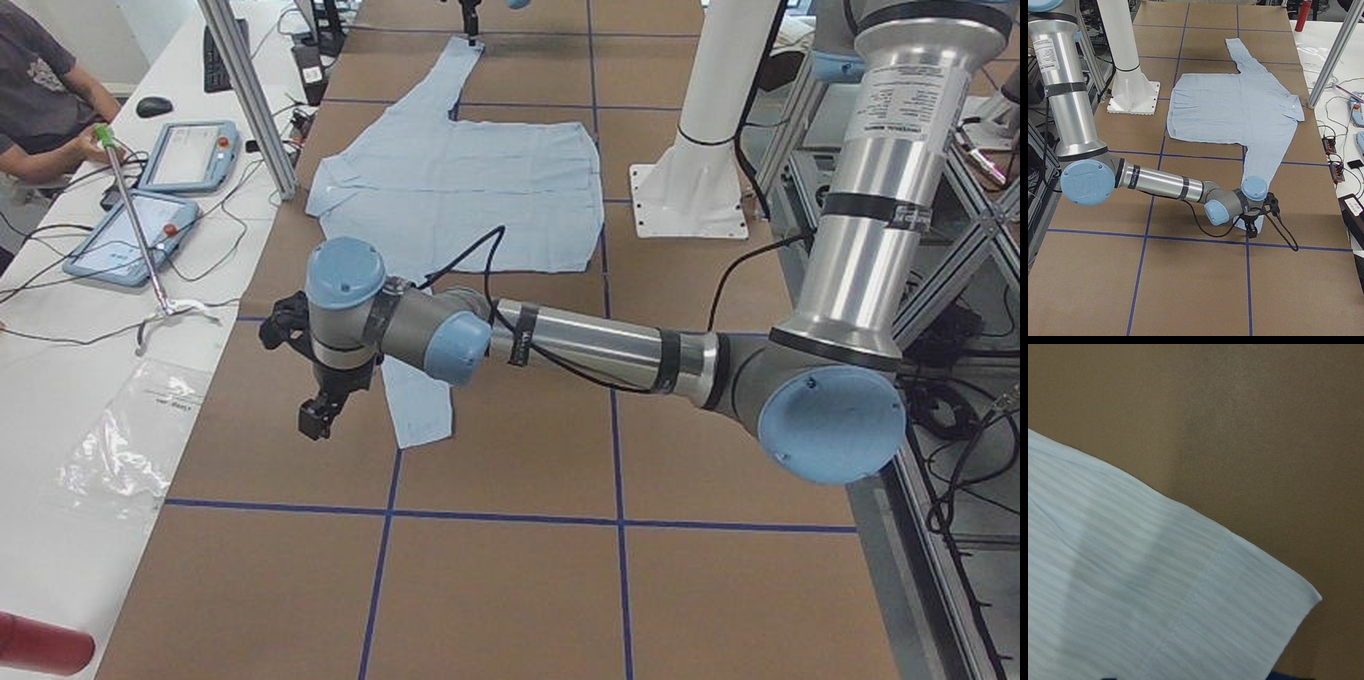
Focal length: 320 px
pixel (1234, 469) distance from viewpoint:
163 mm
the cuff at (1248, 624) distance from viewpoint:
159 mm
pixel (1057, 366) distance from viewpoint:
162 mm
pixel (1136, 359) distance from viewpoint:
164 mm
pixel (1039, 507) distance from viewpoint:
158 mm
